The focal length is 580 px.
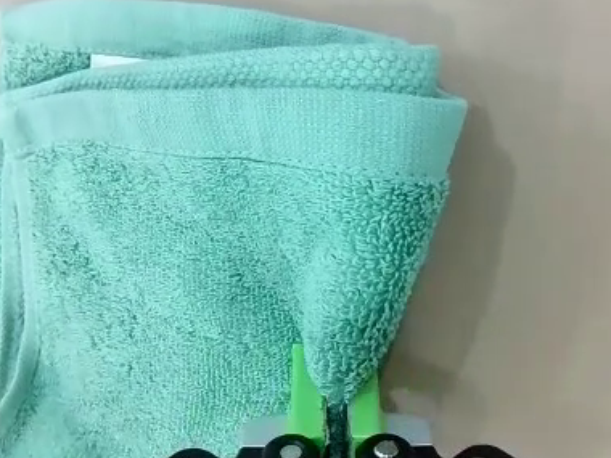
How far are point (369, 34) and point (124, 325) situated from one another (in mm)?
109

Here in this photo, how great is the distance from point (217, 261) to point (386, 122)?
0.061 m

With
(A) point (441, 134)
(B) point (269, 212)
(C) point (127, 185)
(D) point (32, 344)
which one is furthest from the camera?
(D) point (32, 344)

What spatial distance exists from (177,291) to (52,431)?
0.250 ft

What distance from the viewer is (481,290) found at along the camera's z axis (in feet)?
0.484

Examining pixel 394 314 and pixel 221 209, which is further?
pixel 221 209

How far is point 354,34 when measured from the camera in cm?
13.8

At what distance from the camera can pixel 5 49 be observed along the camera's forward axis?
0.603ft

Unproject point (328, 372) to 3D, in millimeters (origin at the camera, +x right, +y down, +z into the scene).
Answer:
(5, 31, 123)

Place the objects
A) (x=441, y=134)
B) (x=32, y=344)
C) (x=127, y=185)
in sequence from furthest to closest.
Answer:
1. (x=32, y=344)
2. (x=127, y=185)
3. (x=441, y=134)

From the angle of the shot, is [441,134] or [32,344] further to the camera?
[32,344]

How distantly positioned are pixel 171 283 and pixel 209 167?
3.6cm

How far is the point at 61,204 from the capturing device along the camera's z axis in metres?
0.173

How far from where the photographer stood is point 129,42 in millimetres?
163

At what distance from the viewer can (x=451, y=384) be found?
6.12 inches

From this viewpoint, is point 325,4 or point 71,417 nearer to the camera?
point 325,4

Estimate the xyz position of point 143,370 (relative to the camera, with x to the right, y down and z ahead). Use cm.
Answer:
(-4.9, 4.3, 16.9)

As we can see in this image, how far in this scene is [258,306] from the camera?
151 millimetres

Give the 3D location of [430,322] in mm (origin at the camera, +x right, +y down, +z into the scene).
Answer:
(34, 26, 156)

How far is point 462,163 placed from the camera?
0.145 m

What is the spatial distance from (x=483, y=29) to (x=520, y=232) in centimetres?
5.2

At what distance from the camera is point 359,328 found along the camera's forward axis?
0.407 ft

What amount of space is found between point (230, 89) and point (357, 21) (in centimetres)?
4.1
